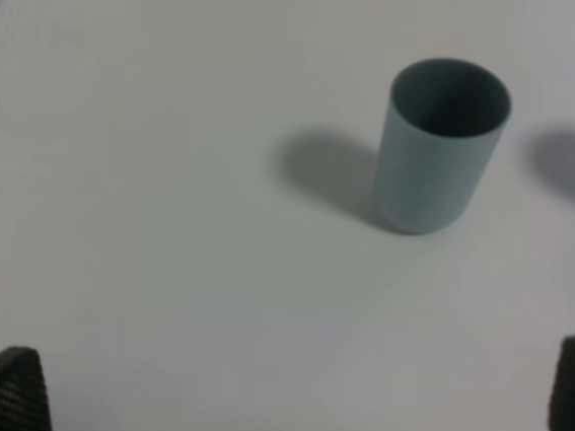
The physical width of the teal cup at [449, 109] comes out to 6 cm.
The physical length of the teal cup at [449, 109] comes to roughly 11 cm.
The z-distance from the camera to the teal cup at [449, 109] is 39 cm.
